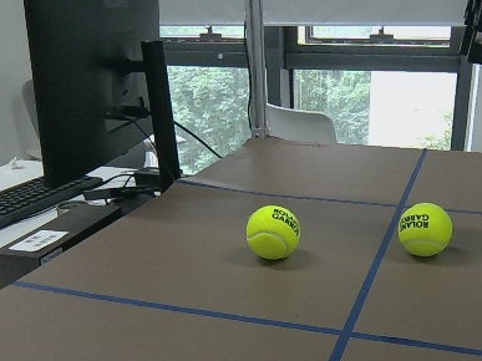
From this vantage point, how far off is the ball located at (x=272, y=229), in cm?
about 70.8 cm
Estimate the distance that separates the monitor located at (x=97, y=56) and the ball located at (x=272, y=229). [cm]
about 51.3 cm
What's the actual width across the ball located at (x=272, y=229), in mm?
about 65 mm
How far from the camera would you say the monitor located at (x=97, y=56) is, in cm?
about 97.2 cm
